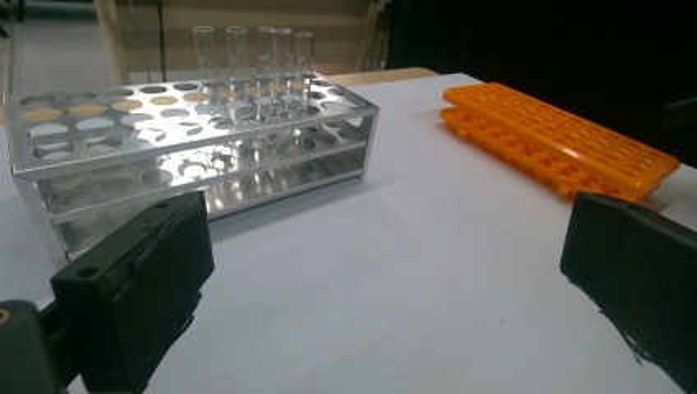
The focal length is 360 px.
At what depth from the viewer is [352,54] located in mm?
1924

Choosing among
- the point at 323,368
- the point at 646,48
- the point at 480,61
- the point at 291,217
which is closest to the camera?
the point at 323,368

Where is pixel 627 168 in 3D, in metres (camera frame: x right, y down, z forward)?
(0.273, -0.028, 0.346)

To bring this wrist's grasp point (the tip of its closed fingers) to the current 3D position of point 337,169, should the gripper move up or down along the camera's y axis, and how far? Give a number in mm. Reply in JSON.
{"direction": "up", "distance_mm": 26}

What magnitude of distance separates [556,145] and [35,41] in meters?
3.371

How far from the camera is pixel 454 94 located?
457mm

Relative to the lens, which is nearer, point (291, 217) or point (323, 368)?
point (323, 368)

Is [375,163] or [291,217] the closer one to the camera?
[291,217]

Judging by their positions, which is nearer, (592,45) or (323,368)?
(323,368)

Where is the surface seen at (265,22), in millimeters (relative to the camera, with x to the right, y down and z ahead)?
(-368, -779, 1581)

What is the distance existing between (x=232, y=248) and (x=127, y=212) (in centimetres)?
6.9

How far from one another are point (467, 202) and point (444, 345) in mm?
165

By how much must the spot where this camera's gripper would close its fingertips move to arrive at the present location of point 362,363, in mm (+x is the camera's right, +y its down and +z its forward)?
(-2, 90, 85)

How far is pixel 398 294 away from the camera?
0.786ft

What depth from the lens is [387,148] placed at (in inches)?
16.15

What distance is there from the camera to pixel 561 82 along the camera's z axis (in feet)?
3.619

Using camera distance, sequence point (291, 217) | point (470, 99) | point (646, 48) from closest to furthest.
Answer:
point (291, 217) → point (470, 99) → point (646, 48)

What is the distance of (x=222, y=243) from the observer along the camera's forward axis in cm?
25.3

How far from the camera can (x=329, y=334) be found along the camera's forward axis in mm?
208

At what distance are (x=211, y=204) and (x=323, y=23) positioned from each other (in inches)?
66.89

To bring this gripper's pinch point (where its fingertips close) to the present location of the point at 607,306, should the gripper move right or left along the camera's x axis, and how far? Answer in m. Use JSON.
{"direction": "right", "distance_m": 0.049}

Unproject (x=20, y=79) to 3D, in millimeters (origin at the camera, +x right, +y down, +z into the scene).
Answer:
(-1815, -651, 1963)

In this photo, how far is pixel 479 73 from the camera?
1.361 metres

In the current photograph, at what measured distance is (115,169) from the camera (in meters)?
0.217

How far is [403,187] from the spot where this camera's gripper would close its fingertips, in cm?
24.2

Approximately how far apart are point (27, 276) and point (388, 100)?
453 mm

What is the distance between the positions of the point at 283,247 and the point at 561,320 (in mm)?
199
